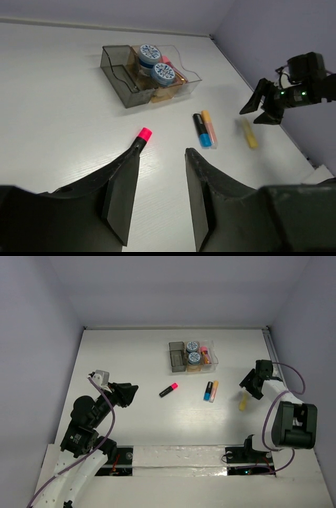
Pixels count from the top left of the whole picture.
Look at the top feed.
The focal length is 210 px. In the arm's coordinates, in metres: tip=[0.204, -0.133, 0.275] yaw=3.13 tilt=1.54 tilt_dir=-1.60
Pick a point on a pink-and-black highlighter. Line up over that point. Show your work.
Pink-and-black highlighter: pixel (145, 133)
Going straight down, the gripper lands at: (103, 227)
Error right in the picture ≈ 0.055 m
Error up in the picture ≈ 0.201 m
Picture right, in the arm's axes = (cos(yaw), sin(yaw)) = (cos(3.13), sin(3.13)) = (-1.000, 0.012)
Picture up, in the arm's axes = (-sin(yaw), cos(yaw)) = (-0.012, -1.000)
Move = error right × picture right + error up × picture up = 0.055 × (-1.000, 0.012) + 0.201 × (-0.012, -1.000) = (-0.057, -0.200) m
New position = tip + move = (0.204, -0.133) + (-0.057, -0.200) = (0.147, -0.333) m
Distance to move = √((-0.057)² + (-0.200)²) = 0.208 m
Lined up already (within 0.02 m)? 0.208 ≥ 0.02, so no
